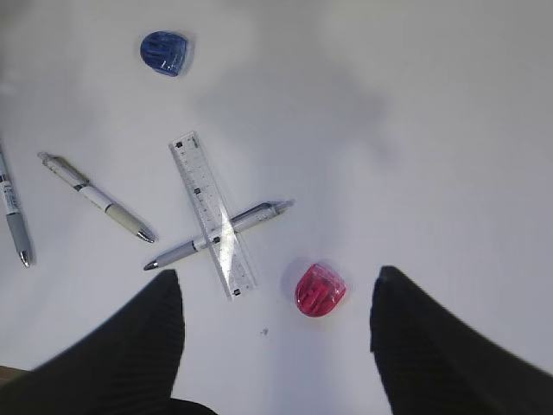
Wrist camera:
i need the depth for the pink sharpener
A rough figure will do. 36 cm.
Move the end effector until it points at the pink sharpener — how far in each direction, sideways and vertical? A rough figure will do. Right 4 cm and down 15 cm.
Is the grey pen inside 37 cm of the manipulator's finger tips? Yes.
